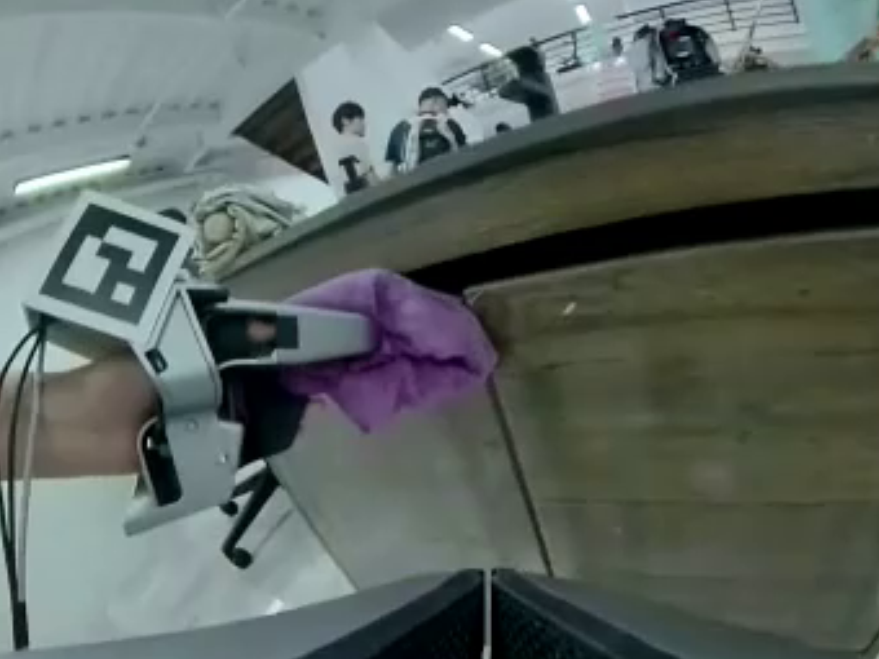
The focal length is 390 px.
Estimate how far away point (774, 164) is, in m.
0.162
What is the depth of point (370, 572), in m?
0.563
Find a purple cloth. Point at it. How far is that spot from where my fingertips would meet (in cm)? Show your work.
Where the fingertips would meet: at (461, 565), depth: about 10.7 cm
Purple cloth: at (435, 357), depth: about 27.1 cm
Ahead = object depth - fingertip depth = 27.1 - 10.7 = 16.4 cm
Right of the fingertips: about -2.8 cm
Down from the fingertips: about -6.9 cm
Straight-line distance = sqrt(ahead^2 + right^2 + down^2) = sqrt(16.4^2 + (-2.8)^2 + (-6.9)^2) = 18.0 cm
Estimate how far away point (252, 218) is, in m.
0.331
